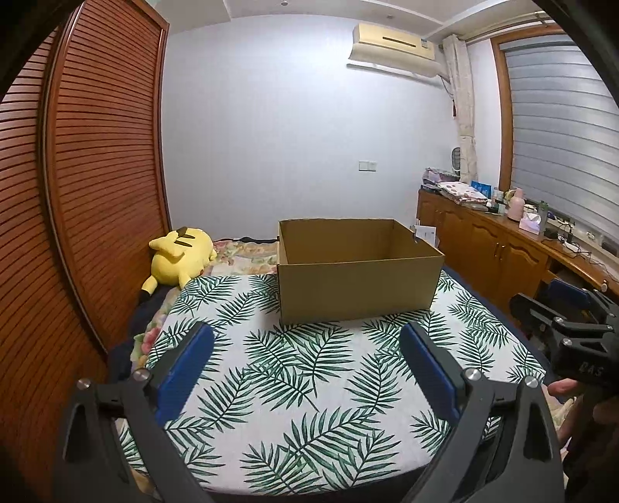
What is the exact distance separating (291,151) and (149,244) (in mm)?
1448

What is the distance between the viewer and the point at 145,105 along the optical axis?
0.737 metres

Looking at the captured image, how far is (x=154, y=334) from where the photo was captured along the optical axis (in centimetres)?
57.8

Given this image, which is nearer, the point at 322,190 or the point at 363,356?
the point at 363,356

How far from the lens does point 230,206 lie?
6.739 feet

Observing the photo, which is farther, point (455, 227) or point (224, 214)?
point (224, 214)

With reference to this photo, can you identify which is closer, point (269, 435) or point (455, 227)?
point (269, 435)

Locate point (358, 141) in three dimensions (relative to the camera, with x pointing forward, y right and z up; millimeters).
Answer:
(1945, 459, 1051)

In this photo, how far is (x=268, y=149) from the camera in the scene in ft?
6.188

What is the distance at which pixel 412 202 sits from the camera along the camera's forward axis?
2258 millimetres

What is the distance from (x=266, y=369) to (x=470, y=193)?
1.985 metres

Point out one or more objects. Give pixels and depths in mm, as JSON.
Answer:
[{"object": "box", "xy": [356, 286], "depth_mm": 392}, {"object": "leaf-print cloth", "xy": [302, 371], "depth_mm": 318}, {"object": "plush", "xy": [178, 259], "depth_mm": 907}]

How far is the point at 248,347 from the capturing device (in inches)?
14.12

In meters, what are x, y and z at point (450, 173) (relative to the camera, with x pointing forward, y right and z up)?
(1.945, 1.421, 0.822)

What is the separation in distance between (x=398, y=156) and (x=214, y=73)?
188.5cm

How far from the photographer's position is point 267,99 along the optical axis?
1.690 metres

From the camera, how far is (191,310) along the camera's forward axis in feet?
1.427

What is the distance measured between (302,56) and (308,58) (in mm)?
58
